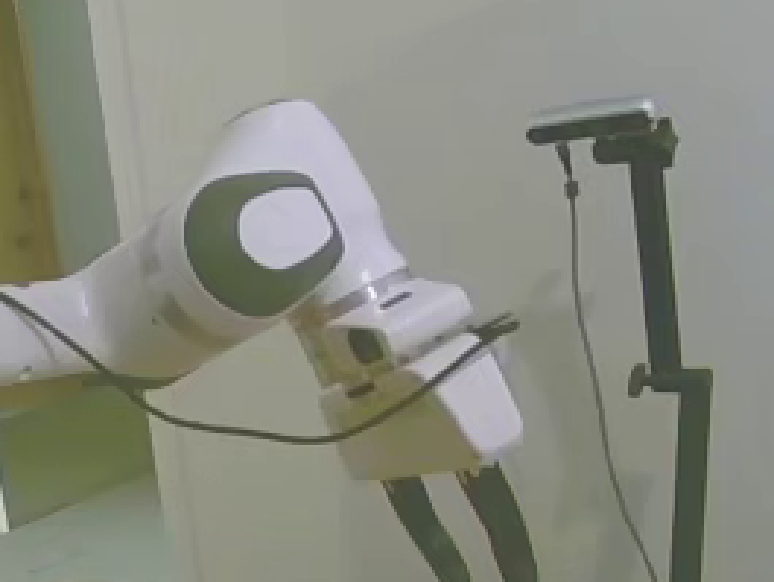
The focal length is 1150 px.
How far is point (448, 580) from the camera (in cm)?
80.3
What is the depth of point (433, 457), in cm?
71.4
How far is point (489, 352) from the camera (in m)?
0.673
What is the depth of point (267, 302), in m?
0.656
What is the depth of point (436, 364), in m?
0.666
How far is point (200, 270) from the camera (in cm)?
64.4
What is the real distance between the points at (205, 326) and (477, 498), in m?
0.198
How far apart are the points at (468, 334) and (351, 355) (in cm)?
7.3
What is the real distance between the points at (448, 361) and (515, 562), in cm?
14.1
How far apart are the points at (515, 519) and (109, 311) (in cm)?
28.4
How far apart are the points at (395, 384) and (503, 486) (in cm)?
9.2
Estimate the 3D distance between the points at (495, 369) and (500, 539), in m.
0.111
